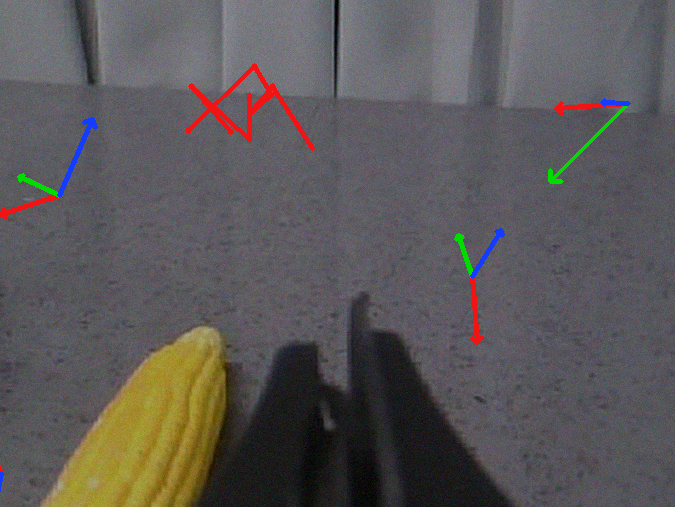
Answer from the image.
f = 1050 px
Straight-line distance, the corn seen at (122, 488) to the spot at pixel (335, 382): 0.281 m.
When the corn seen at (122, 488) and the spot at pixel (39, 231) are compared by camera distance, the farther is the spot at pixel (39, 231).
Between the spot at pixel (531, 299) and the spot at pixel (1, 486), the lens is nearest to the spot at pixel (1, 486).
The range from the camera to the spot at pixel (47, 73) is 0.824 m.
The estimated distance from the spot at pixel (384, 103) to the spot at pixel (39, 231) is 0.292 m.
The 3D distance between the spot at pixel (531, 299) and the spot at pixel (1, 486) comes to 0.273 m.
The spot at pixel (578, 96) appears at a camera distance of 0.777 m.
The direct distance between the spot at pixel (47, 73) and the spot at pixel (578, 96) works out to 0.414 m.
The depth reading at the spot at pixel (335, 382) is 0.103 m.
